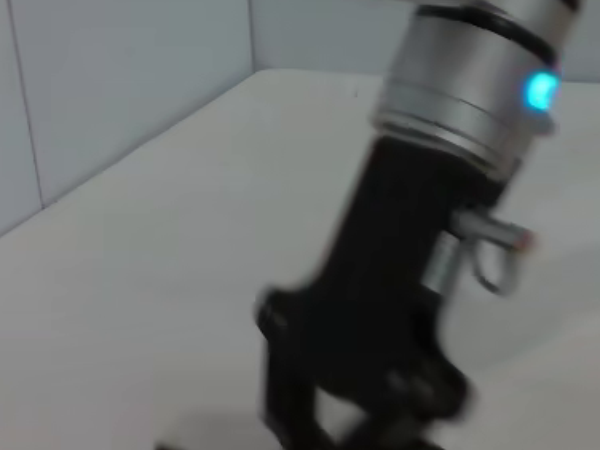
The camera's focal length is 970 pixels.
1. Range to the surface at (318, 117)? (in centimetres)
That's 89.6 cm.
2. The surface at (299, 141) and the surface at (177, 372): which one is nearer to the camera?
The surface at (177, 372) is in front.
3. Let me know the depth of the surface at (525, 101). (in centimetres)
Somewhere near 36.8 cm.
4. Give me the range from the camera to the surface at (331, 431). (in centimetres)
Maybe 47.1 cm.
5. What's the distance from my viewpoint to the surface at (492, 383)? (in centimetres)
Roughly 50.4 cm.
6. distance from camera to the surface at (581, 393)? (in centimetres)
I'd say 49.5 cm.
